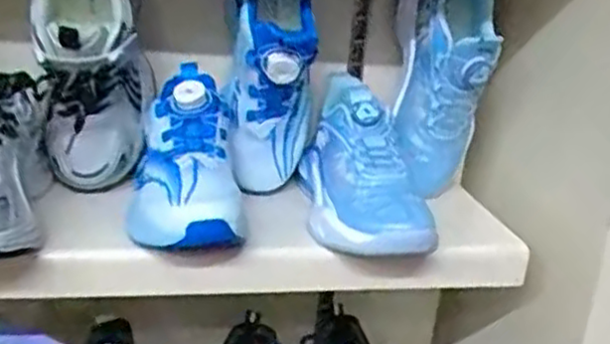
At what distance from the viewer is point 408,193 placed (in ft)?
2.047

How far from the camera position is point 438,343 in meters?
0.950

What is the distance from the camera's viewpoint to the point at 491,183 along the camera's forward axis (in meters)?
0.842

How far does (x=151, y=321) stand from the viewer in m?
0.803

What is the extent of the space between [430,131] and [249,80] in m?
0.194

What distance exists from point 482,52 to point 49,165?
1.364 feet

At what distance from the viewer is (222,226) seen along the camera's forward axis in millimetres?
571

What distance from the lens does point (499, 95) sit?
0.805 meters

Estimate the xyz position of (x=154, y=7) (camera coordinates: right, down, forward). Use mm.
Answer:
(-142, -156, 701)

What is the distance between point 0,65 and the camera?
0.741 meters

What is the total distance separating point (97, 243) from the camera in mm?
616

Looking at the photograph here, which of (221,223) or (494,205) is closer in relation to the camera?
(221,223)

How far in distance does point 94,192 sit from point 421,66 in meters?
0.341

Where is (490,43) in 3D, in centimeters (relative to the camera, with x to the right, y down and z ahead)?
(16.9, -11.7, 67.5)

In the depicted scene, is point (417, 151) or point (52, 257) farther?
point (417, 151)

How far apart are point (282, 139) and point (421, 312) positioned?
315mm

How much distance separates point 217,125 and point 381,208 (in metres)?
0.161

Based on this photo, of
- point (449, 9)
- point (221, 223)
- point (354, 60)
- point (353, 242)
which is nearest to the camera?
point (221, 223)

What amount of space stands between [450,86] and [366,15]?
12.7 centimetres

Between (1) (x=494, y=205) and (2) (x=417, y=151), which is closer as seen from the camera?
(2) (x=417, y=151)

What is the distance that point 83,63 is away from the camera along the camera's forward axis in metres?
0.615

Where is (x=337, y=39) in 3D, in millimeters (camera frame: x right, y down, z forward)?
(34, -139, 773)

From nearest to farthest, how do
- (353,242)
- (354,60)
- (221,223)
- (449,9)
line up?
(221,223), (353,242), (449,9), (354,60)
